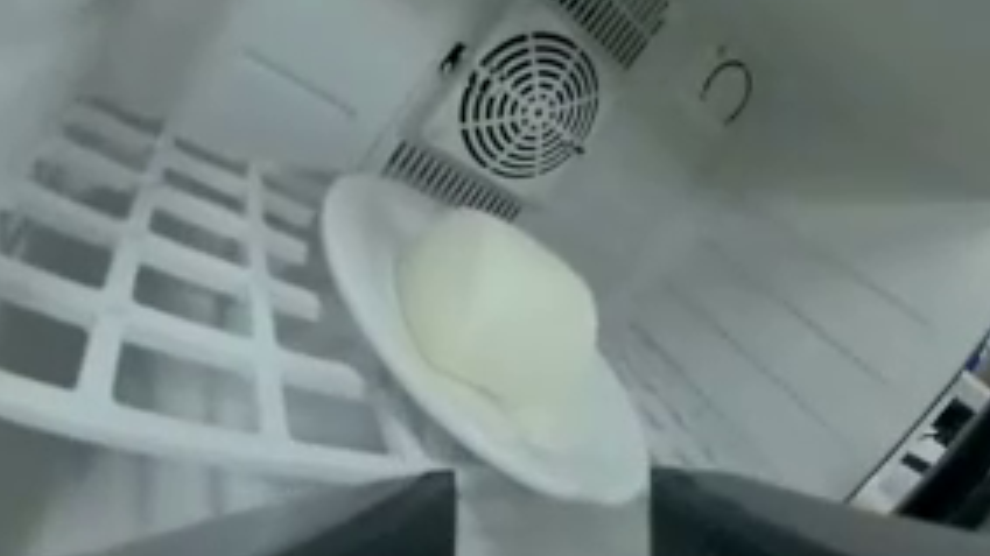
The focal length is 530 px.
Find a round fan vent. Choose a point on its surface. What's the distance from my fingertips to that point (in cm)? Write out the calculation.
Where the fingertips would meet: pixel (612, 458), depth ≈ 11.0 cm
Round fan vent: pixel (529, 96), depth ≈ 25.7 cm
Forward = object depth - fingertip depth = 25.7 - 11.0 = 14.7 cm
Right of the fingertips ≈ -3.1 cm
Down from the fingertips ≈ -11.3 cm
Straight-line distance = √(forward² + right² + down²) = √(14.7² + (-3.1)² + (-11.3)²) = 18.8 cm
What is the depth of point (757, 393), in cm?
31.4
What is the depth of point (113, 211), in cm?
11.4
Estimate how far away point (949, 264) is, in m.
0.264
